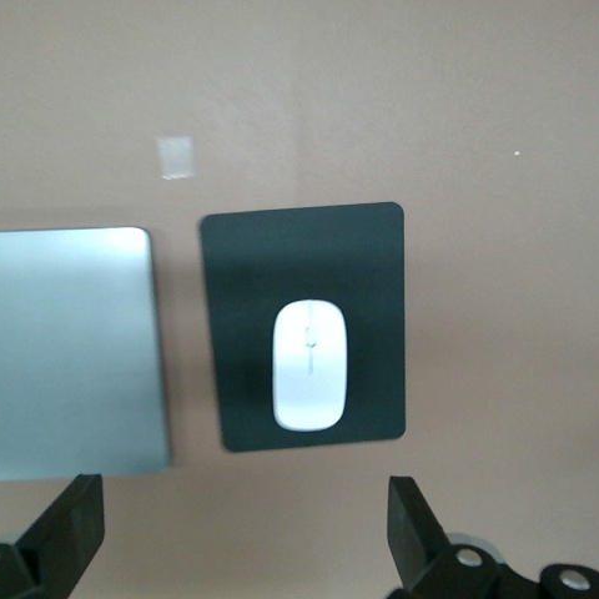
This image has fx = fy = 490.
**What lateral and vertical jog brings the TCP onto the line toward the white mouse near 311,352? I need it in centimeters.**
Shift 3.8 cm to the right and 0.2 cm up.

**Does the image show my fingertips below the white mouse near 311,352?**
Yes.

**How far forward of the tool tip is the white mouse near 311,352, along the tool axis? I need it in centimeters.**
The white mouse near 311,352: 23.6 cm.

